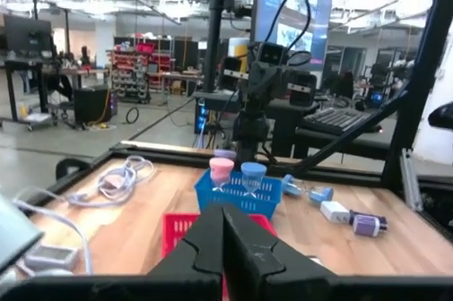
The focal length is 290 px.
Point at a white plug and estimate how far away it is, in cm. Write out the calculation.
Pixel: (334, 210)
Edge pixels: (321, 210), (349, 213)
Apparent span = √((349 - 321)² + (213 - 210)²) = 28 px
Actual span ≈ 5.0 cm
Distance from the camera = focal length · actual span / apparent span = 290 · 5.0 / 28 = 51.8 cm
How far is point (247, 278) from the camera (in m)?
0.072
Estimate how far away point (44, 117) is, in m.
3.990
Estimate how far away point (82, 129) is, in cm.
412.1
